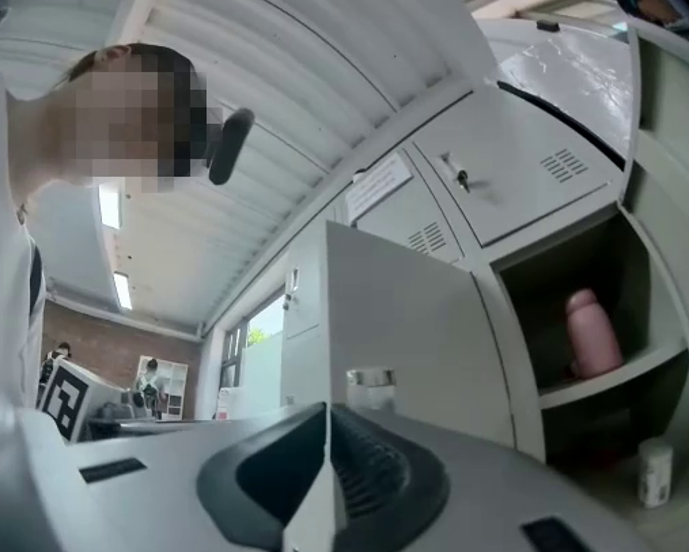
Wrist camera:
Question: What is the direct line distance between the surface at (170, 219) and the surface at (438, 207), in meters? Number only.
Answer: 2.5

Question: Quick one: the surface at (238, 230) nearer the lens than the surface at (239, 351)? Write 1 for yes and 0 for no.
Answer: 1

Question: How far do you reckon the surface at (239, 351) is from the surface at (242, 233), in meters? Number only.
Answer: 1.9

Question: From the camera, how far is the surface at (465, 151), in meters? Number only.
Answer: 0.4

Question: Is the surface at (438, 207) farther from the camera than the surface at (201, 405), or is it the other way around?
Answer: surface at (201, 405)

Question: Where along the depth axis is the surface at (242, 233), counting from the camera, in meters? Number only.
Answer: 2.1

